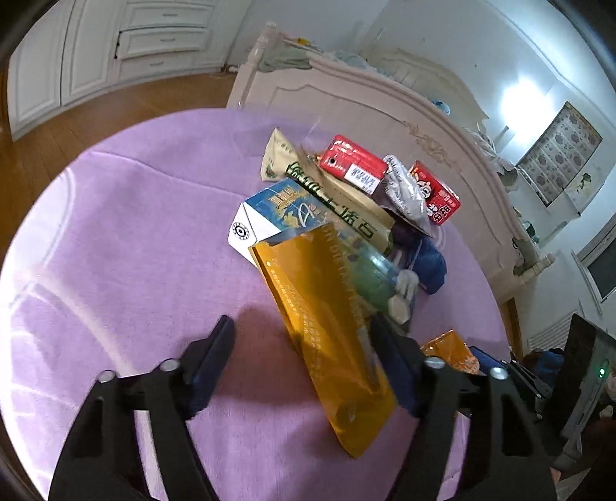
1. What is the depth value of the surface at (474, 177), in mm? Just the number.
797
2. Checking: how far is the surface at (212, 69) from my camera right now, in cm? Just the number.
173.1
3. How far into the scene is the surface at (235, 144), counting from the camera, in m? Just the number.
0.216
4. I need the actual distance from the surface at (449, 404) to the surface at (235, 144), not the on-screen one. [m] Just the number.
0.255
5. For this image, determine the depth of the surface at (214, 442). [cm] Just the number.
8.0
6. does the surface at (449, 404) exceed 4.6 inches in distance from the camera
nope
